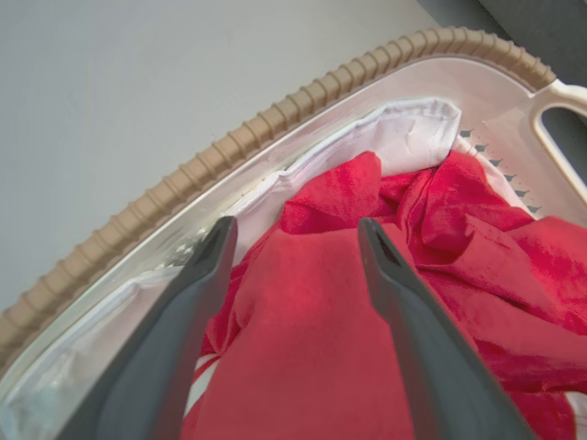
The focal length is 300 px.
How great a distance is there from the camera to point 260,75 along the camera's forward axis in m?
0.270

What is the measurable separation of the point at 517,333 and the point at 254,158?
13.3cm

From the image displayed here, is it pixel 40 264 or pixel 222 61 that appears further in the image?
pixel 222 61

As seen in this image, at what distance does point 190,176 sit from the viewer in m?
0.103

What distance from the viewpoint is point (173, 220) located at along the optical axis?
4.21 inches

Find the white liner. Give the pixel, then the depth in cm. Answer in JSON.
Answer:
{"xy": [417, 128], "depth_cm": 17.4}

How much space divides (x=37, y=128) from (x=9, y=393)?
0.725 ft

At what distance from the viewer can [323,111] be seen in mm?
127

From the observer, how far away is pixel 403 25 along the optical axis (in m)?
0.313

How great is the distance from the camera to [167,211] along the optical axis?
10.3 cm

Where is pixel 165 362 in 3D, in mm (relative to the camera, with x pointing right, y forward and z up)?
(-26, 61, -29)

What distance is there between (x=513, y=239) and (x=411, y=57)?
0.100m

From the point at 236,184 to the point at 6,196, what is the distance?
0.703 ft

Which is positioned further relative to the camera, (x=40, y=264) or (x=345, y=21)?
(x=345, y=21)

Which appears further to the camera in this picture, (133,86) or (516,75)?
(133,86)

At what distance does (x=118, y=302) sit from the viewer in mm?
110

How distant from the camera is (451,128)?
17.1 centimetres

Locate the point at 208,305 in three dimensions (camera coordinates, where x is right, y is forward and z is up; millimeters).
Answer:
(-23, 80, -23)
